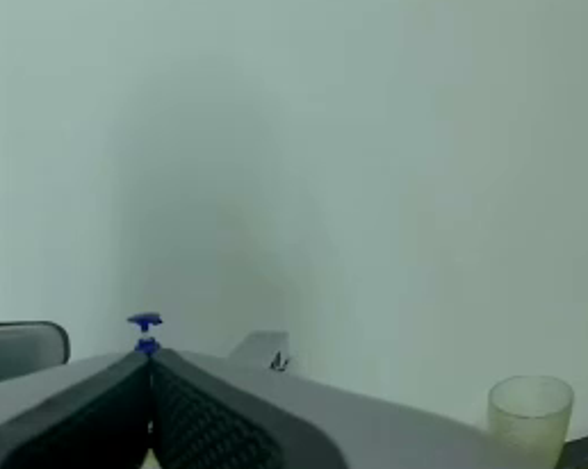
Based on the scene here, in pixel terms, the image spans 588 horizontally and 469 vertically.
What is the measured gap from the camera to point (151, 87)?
16.62 inches

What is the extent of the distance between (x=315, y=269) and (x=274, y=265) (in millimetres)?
47

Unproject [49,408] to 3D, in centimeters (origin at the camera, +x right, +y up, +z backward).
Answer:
(-5.0, -4.2, -6.1)

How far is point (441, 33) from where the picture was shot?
37.7 cm

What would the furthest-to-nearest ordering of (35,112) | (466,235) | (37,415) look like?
(35,112), (466,235), (37,415)

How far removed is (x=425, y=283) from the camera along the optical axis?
1.294ft

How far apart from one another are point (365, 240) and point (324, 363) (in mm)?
145

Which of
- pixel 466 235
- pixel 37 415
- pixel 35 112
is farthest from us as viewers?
pixel 35 112

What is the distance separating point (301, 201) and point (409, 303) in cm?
16.1

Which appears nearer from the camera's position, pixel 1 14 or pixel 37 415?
pixel 37 415

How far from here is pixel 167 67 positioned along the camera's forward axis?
0.418 metres

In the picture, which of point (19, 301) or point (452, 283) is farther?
point (19, 301)

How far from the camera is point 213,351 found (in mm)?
428

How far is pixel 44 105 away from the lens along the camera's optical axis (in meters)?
0.443

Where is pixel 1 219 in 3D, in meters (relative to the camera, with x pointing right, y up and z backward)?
(-0.513, 0.012, -0.464)

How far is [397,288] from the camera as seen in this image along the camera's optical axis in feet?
1.307

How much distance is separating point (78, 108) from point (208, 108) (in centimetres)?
22.6

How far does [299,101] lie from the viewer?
0.401 m

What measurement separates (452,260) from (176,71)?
0.405m

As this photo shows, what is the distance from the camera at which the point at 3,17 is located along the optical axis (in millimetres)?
447

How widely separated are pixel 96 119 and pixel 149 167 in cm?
12.6

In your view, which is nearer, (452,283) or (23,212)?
(452,283)

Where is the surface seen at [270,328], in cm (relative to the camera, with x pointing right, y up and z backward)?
(-2.5, -11.2, -41.7)
